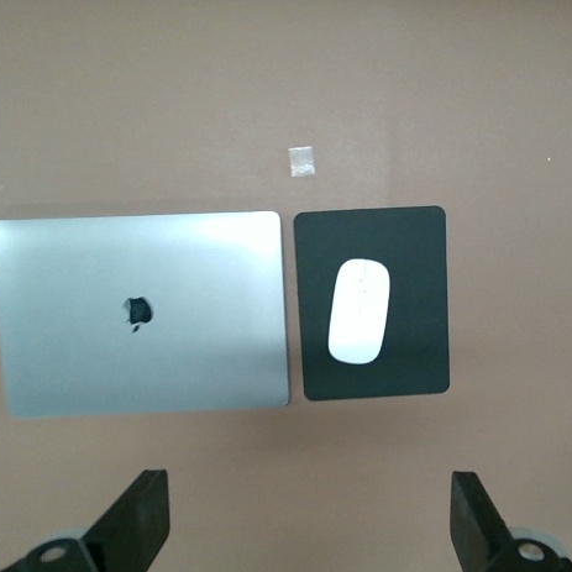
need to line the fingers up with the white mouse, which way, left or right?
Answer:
right
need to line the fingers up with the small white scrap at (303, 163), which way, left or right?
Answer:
left
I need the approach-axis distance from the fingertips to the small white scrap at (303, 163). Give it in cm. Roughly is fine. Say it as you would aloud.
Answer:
thirty-five centimetres
